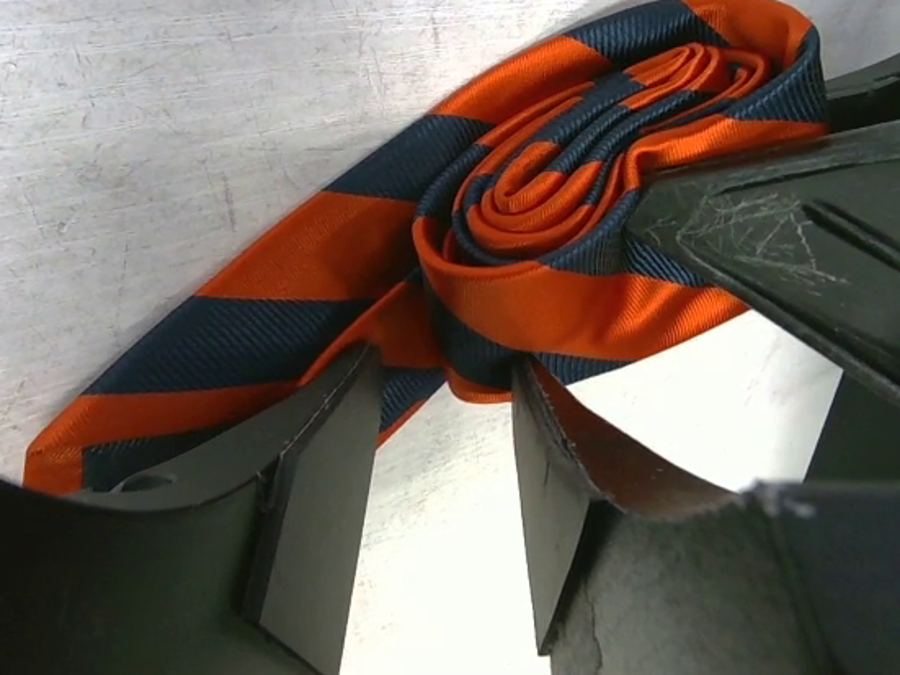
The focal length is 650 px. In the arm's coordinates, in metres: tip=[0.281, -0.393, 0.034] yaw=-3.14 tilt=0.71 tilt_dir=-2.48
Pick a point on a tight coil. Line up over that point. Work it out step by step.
Tight coil: at (600, 201)
Spot straight below the gripper: (443, 363)
Offset right in the picture ≈ 0.026 m
Offset up in the picture ≈ 0.040 m
Picture right, in the arm's axes = (cos(yaw), sin(yaw)) = (cos(-3.14), sin(-3.14)) = (-1.000, -0.002)
Picture up, in the arm's axes = (-sin(yaw), cos(yaw)) = (0.002, -1.000)
Move = offset right × picture right + offset up × picture up = 0.026 × (-1.000, -0.002) + 0.040 × (0.002, -1.000) = (-0.026, -0.040) m
Target = tip + move = (0.281, -0.393) + (-0.026, -0.040) = (0.255, -0.433) m
Length of the move = √((-0.026)² + (-0.040)²) = 0.048 m
Lined up to begin with (within 0.02 m)? 0.048 ≥ 0.02, so no
